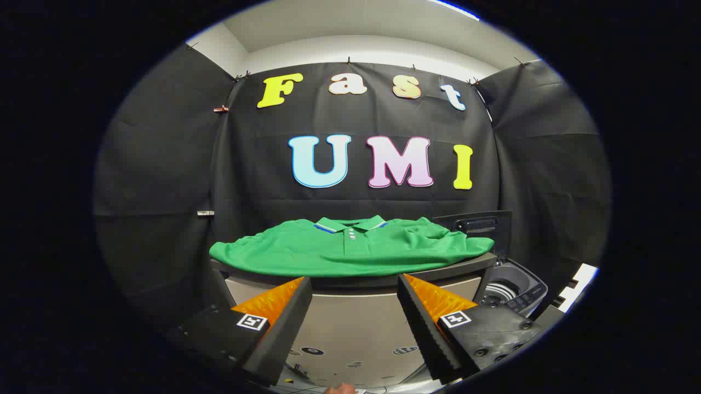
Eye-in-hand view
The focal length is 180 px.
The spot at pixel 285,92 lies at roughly 84.1 centimetres from the camera.
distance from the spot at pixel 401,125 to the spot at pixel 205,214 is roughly 121.8 centimetres
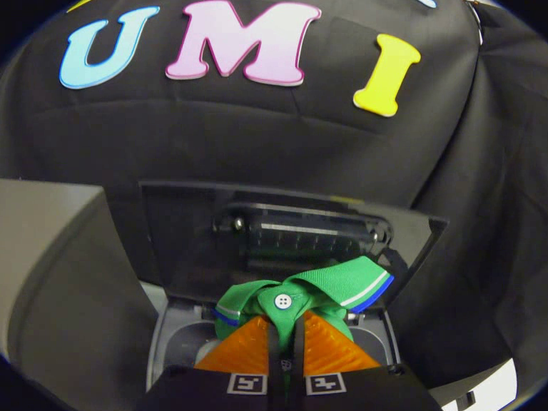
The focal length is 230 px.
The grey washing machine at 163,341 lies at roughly 25.4 centimetres from the camera.
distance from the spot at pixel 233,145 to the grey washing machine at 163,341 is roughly 53.4 centimetres
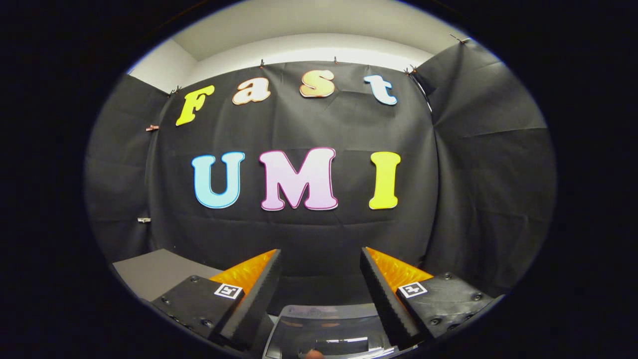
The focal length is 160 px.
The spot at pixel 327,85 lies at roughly 73.9 centimetres from the camera.
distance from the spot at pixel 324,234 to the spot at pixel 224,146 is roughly 70.9 centimetres
